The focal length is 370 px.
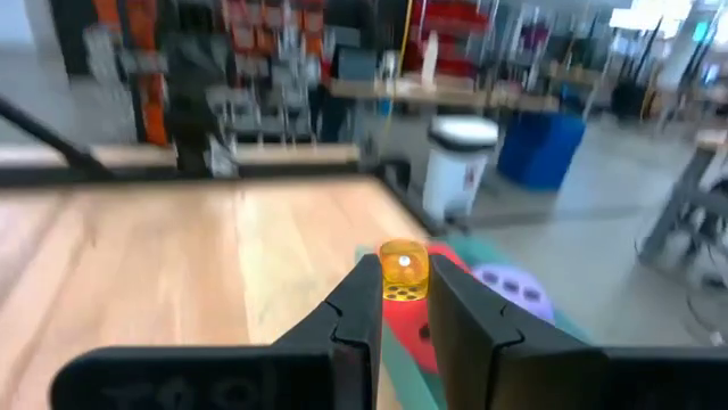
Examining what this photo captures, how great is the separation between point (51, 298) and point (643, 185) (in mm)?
4497

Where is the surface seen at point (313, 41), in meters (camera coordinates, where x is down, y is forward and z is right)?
(-0.909, 2.022, -0.289)

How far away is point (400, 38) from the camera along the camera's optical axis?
3.66 metres

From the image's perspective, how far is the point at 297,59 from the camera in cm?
203.3

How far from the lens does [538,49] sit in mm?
4785

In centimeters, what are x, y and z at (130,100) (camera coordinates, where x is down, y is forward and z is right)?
(-64.7, 223.2, -143.9)

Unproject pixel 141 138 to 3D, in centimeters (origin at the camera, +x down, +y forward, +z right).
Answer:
(-42.9, 230.1, -141.0)

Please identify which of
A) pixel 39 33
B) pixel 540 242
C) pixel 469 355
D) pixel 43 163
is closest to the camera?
pixel 469 355

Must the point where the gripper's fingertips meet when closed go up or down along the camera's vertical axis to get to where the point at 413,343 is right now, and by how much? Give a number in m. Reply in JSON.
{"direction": "down", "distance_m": 0.090}

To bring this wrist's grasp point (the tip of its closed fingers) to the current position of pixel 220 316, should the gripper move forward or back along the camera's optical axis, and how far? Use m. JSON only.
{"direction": "forward", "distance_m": 0.294}

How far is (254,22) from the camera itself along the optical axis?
189.2cm

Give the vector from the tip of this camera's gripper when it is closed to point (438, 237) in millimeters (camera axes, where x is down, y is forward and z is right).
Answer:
(31, 487, 107)

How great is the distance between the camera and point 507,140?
3224mm

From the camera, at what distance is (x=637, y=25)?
4.93m

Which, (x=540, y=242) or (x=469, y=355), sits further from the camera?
(x=540, y=242)

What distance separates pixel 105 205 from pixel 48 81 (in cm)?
402.9

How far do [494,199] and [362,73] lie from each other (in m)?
1.46

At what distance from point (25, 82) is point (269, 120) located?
9.166 feet

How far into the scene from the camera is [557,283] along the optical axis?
79.16 inches

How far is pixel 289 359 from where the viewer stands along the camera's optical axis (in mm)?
34

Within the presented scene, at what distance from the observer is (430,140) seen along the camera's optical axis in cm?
230.9

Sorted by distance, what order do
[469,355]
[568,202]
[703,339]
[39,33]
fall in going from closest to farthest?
1. [469,355]
2. [703,339]
3. [568,202]
4. [39,33]

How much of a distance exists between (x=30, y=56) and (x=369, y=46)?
13.982 ft

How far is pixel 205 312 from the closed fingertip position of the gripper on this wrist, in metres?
0.36

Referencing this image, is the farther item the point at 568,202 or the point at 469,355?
the point at 568,202

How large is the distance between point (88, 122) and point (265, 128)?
4.940 feet

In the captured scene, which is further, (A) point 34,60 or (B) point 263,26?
(A) point 34,60
